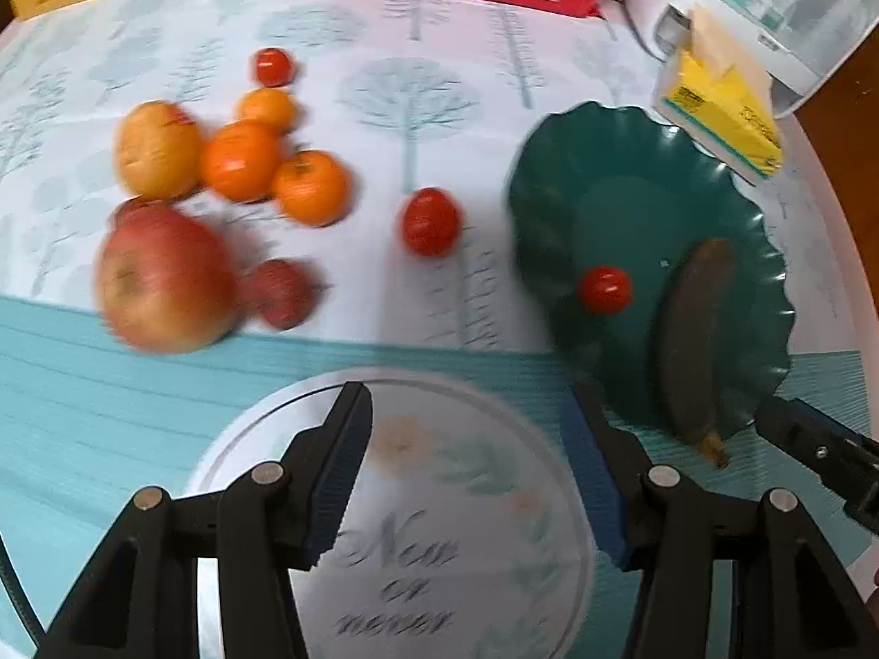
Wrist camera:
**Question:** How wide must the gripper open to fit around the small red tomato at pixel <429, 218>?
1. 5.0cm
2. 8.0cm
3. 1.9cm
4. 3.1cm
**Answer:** 4

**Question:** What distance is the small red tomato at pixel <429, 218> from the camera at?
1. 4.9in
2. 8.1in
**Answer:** 2

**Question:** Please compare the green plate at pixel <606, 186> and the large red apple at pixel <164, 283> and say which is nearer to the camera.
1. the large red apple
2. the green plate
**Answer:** 1

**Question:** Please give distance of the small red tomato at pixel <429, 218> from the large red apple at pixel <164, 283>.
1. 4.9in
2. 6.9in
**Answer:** 1

